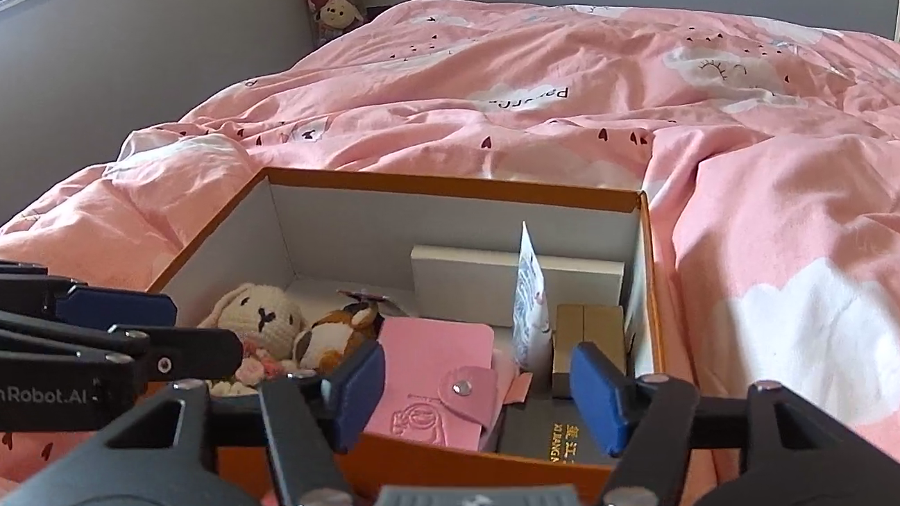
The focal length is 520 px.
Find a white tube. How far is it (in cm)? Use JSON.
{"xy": [529, 308], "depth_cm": 31.0}
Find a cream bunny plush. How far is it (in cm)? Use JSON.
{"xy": [259, 313], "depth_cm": 31.5}
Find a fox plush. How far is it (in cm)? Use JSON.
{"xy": [335, 334], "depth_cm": 31.3}
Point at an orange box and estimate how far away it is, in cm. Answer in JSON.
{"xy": [454, 182], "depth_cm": 37.1}
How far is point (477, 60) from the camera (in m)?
0.817
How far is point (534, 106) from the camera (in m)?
0.710
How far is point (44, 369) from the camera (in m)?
0.088
